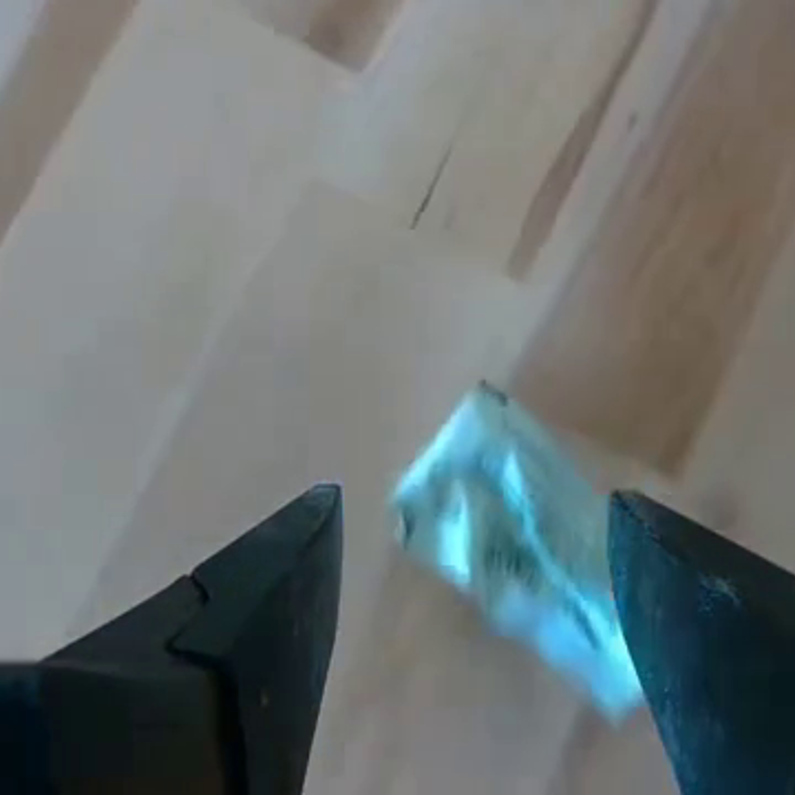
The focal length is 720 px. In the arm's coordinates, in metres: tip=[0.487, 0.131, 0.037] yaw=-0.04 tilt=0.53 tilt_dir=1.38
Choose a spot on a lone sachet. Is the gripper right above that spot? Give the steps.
Lone sachet: pixel (515, 548)
Going straight down, the gripper lands at: (465, 528)
Gap right in the picture ~ 0.010 m
Gap up in the picture ~ -0.004 m
Picture right, in the arm's axes = (cos(yaw), sin(yaw)) = (cos(-0.04), sin(-0.04)) = (0.999, -0.040)
Picture up, in the arm's axes = (-sin(yaw), cos(yaw)) = (0.040, 0.999)
Move = gap right * picture right + gap up * picture up = 0.010 * (0.999, -0.040) + (-0.004) * (0.040, 0.999) = (0.010, -0.004) m
Target = tip + move = (0.487, 0.131) + (0.010, -0.004) = (0.497, 0.127) m
Distance to move = sqrt(0.010**2 + (-0.004)**2) = 0.011 m
Lined up (within 0.02 m)? 0.011 < 0.02, so yes
